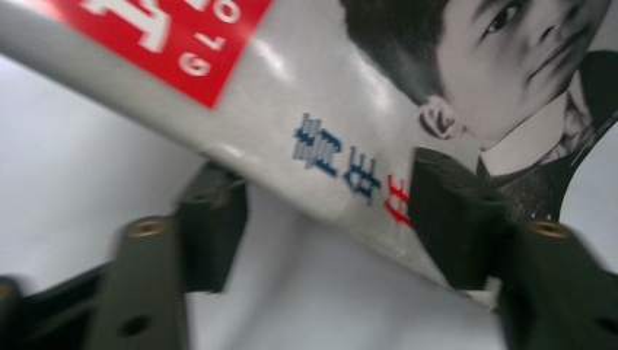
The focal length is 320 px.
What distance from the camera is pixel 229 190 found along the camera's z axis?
7.8 centimetres

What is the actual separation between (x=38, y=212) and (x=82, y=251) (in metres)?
0.030

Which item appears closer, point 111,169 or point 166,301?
point 166,301

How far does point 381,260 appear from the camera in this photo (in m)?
0.167

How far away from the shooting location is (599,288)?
0.054 metres

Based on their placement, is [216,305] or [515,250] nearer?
[515,250]

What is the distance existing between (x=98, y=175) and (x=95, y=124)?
0.033 m

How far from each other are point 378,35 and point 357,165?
0.045 meters

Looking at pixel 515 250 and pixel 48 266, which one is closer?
pixel 515 250

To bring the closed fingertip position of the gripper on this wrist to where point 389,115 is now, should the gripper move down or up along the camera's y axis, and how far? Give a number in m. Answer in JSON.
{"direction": "up", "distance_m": 0.022}

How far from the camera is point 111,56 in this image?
0.218ft

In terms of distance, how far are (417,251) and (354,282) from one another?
2.35 inches

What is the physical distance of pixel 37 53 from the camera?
62 mm

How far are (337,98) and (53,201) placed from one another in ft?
0.482

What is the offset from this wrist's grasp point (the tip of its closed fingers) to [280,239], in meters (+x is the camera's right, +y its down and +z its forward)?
(-0.025, 0.031, 0.052)

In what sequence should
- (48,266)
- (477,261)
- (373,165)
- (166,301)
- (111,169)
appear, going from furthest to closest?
(111,169), (48,266), (373,165), (477,261), (166,301)

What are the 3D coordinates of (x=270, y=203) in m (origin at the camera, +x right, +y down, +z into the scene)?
(-0.021, 0.015, 0.172)

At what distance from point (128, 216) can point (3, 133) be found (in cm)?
8.2

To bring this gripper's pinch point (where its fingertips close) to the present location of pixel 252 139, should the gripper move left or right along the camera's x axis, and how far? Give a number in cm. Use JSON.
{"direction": "left", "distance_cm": 2.4}

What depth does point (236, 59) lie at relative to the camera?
0.262 ft

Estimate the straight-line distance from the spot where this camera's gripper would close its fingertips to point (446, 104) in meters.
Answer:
0.059

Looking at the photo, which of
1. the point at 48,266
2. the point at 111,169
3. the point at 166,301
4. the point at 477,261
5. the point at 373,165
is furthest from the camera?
the point at 111,169

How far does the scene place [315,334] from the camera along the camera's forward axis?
145 millimetres

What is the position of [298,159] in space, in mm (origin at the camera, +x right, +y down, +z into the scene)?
(-3, -4, 88)

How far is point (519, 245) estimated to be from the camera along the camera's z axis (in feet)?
0.218

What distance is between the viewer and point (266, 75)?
3.31 inches

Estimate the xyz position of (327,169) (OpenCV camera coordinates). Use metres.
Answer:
(0.005, -0.002, 0.092)
